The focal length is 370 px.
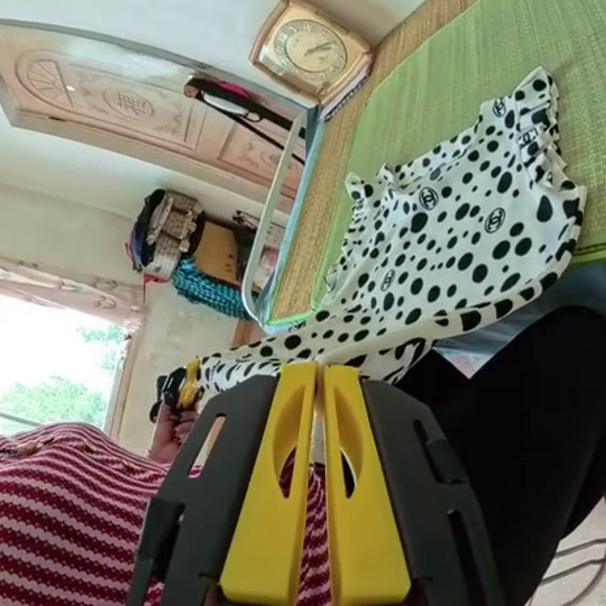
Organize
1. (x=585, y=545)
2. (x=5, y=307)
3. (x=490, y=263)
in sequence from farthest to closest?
1. (x=5, y=307)
2. (x=585, y=545)
3. (x=490, y=263)

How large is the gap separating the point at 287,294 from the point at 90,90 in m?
1.771

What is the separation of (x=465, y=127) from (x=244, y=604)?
79.0 centimetres

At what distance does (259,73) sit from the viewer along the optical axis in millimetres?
1472

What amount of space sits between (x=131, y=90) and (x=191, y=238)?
121.1 centimetres

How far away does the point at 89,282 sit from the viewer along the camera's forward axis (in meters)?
3.020

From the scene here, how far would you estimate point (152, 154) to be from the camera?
2.355 meters

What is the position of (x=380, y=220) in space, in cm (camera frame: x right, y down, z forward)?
(16.6, -18.3, 79.1)

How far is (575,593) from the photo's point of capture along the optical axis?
0.553 metres

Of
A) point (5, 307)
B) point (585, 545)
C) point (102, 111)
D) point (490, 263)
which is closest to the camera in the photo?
point (490, 263)

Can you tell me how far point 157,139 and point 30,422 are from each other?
2777 millimetres

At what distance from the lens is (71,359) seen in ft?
10.119

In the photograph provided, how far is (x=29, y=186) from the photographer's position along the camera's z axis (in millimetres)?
2849

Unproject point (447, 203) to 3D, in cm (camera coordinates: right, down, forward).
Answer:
(24.6, -18.0, 61.1)

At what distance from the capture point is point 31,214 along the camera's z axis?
289.8cm

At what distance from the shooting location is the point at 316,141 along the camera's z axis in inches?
58.99

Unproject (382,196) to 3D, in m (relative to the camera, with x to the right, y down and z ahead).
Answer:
(0.179, -0.250, 0.837)

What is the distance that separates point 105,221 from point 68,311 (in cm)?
88.5

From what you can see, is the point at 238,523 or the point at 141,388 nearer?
the point at 238,523

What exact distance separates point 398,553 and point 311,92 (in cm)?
171.0

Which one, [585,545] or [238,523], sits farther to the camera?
[585,545]

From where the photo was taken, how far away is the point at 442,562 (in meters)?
0.054

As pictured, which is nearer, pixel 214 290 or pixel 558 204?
pixel 558 204
